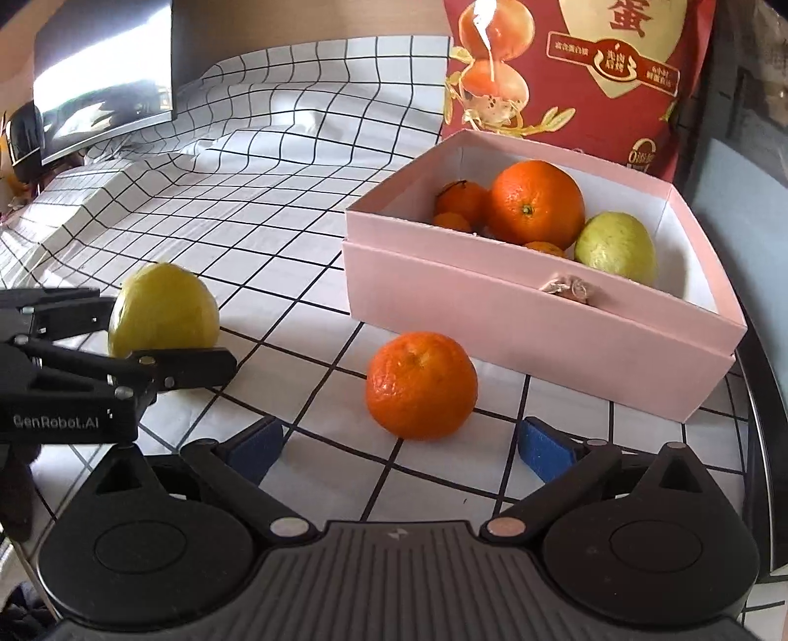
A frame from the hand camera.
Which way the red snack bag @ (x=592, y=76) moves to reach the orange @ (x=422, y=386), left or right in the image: left.
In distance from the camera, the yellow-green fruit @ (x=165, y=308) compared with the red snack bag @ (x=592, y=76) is closer.
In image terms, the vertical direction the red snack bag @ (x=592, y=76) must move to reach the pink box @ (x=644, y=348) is down.
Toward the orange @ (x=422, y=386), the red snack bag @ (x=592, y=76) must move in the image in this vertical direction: down.
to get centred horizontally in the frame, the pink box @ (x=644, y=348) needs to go left.
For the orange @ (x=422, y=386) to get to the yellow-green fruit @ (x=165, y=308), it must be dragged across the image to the left.
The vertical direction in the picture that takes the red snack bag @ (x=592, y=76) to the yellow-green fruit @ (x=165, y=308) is down.
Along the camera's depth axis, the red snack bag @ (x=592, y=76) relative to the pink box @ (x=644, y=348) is farther.
